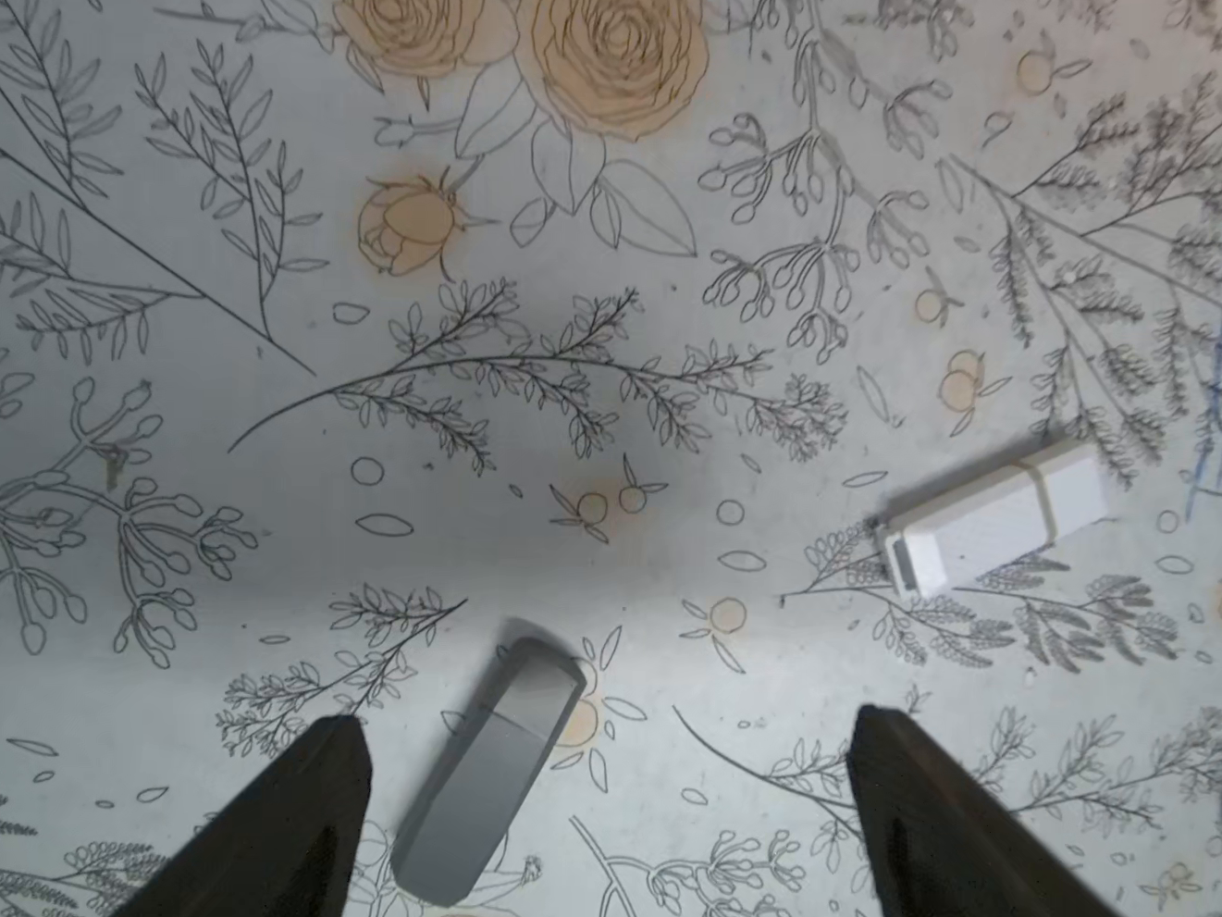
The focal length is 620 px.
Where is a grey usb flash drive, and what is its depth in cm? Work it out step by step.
Pixel: (491, 761)
Edge pixels: (446, 749), (525, 795)
Size in pixels = √((525 - 446)² + (795 - 749)²) = 91 px
Real size ≈ 1.9 cm
Distance from the camera = focal length · real size / size in pixels = 620 · 1.9 / 91 = 12.9 cm
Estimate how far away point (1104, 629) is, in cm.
15.8
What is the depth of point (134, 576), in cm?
12.3
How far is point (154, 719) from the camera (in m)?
0.126
